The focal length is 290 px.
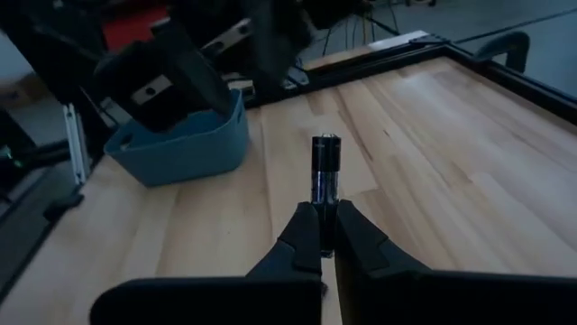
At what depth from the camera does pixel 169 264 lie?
0.33 metres

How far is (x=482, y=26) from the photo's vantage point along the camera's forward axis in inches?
108.00

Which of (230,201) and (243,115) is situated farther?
(243,115)

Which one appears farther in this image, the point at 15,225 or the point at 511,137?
the point at 15,225

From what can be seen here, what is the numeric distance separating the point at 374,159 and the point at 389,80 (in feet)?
0.78

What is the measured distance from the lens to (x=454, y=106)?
1.451 feet

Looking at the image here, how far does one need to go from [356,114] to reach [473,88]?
0.19 m

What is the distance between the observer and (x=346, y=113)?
0.50m

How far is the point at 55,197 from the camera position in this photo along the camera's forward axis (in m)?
0.51

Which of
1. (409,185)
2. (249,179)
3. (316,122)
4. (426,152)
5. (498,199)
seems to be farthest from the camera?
(316,122)

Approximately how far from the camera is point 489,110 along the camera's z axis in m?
0.42

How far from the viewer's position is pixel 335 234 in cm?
8.6

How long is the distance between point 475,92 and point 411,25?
3285 millimetres

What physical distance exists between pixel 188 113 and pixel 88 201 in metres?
0.36

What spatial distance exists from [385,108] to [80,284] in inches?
19.09

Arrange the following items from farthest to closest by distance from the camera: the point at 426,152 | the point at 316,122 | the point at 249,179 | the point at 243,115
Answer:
the point at 316,122 > the point at 243,115 > the point at 249,179 > the point at 426,152

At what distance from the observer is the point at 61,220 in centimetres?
45.0

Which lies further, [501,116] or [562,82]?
[562,82]

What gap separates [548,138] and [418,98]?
18.4cm

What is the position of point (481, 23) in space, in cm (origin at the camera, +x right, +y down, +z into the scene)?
(185.0, -135.5, 280.8)

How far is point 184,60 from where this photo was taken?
177 millimetres

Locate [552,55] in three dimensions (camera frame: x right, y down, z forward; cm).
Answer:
(186.8, -76.9, 207.7)

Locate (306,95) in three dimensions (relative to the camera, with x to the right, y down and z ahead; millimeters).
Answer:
(34, -137, 593)
